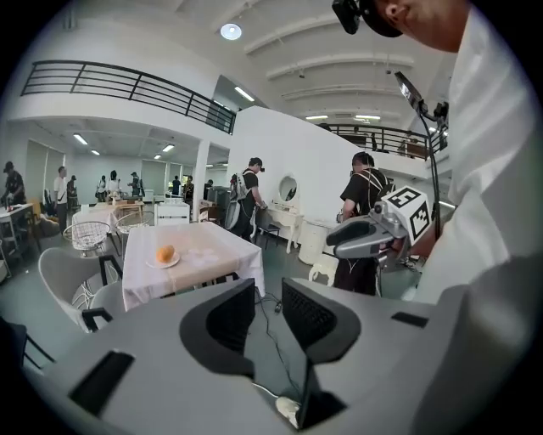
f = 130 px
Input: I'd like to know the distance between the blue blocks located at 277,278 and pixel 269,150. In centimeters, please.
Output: I don't see any blue blocks in this image.
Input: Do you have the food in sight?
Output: Yes.
